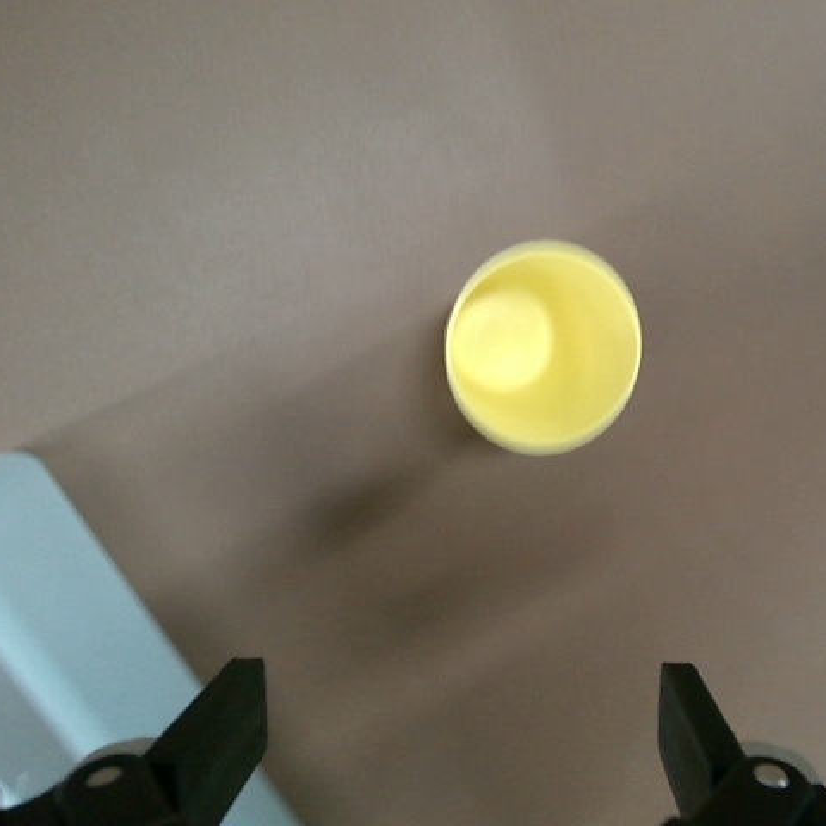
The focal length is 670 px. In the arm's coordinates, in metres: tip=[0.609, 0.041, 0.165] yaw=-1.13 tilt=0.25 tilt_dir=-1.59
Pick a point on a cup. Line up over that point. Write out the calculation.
Cup: at (542, 334)
Where the gripper would land: (411, 485)
Gap right in the picture ≈ 0.065 m
Gap up in the picture ≈ 0.070 m
Picture right, in the arm's axes = (cos(yaw), sin(yaw)) = (cos(-1.13), sin(-1.13)) = (0.427, -0.904)
Picture up, in the arm's axes = (-sin(yaw), cos(yaw)) = (0.904, 0.427)
Move = gap right * picture right + gap up * picture up = 0.065 * (0.427, -0.904) + 0.070 * (0.904, 0.427) = (0.091, -0.029) m
New position = tip + move = (0.609, 0.041) + (0.091, -0.029) = (0.700, 0.012) m
Distance to move = sqrt(0.091^2 + (-0.029)^2) = 0.096 m
Already lined up (within 0.02 m)? 0.096 >= 0.02, so no
